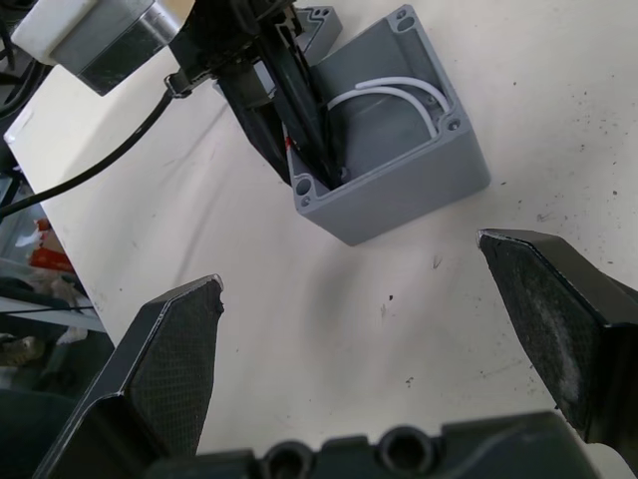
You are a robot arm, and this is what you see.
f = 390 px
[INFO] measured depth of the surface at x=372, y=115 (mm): 207
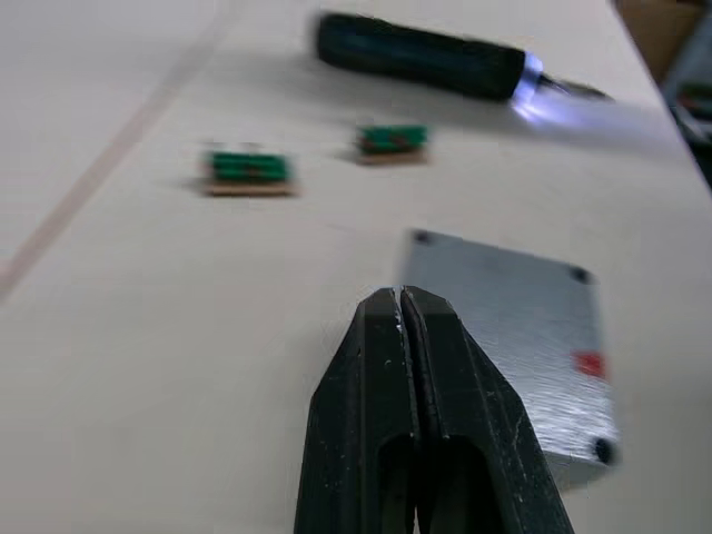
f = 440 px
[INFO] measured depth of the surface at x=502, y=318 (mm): 154
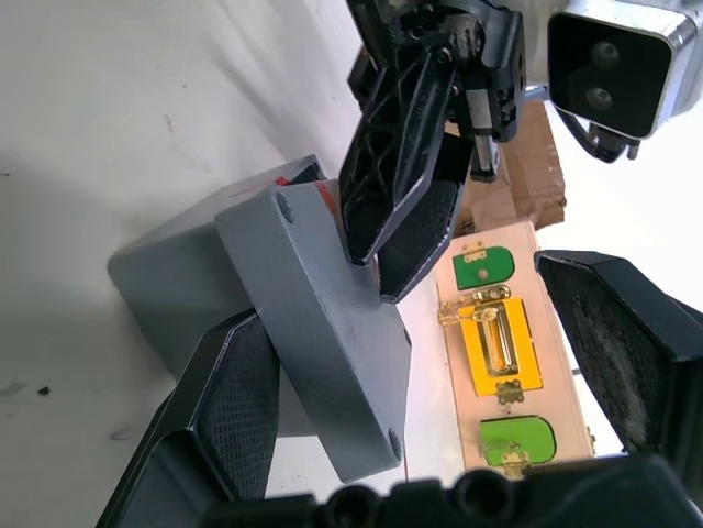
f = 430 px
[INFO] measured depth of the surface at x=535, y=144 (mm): 596
